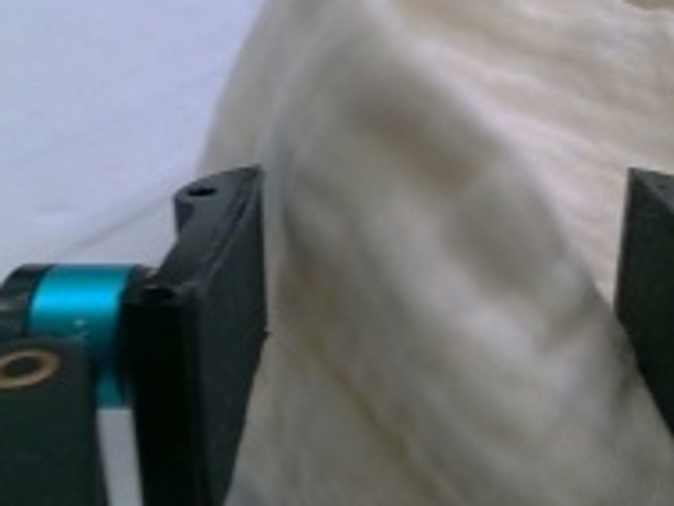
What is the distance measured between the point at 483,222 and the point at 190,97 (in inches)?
4.14

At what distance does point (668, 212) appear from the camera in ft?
0.30

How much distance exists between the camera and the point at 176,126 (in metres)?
0.18

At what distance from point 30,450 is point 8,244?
4.09 inches

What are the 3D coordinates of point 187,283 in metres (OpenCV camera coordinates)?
(-0.014, 0.003, 0.075)

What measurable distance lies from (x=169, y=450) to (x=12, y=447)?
17 millimetres

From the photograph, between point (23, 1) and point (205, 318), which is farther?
point (23, 1)

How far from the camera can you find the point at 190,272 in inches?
3.02

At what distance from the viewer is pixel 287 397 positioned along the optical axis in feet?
0.39

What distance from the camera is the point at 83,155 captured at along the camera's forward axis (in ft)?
0.56

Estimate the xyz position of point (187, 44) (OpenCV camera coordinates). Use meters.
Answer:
(-0.038, -0.053, 0.195)

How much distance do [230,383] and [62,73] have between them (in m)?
0.13

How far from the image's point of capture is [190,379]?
2.88 inches

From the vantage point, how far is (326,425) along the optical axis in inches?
4.48

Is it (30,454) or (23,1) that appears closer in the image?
(30,454)

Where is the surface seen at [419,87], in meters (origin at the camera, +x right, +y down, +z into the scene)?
(0.011, -0.022, 0.101)

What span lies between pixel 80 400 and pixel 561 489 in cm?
5.6

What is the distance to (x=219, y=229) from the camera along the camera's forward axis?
8.7 cm

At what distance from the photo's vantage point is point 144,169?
0.560 ft

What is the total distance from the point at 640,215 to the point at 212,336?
57 mm
